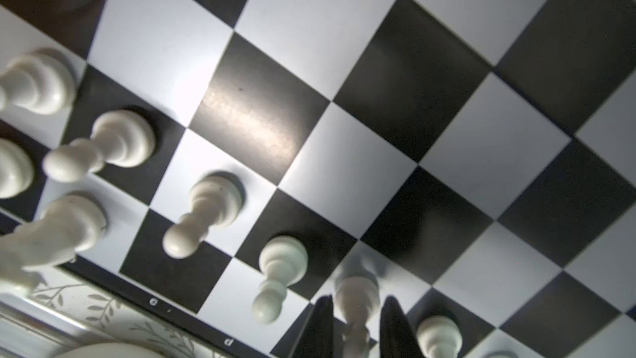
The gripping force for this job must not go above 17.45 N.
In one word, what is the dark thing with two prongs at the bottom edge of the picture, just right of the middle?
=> Gripper
Estimate depth: the white pawn at (355,312).
=> about 3.7 in
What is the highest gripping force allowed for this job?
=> The highest gripping force allowed is 17.45 N.
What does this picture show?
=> A close view from above of a black and white checkered board with white game pieces along its left and lower edges, and dark gripper fingers at the bottom.
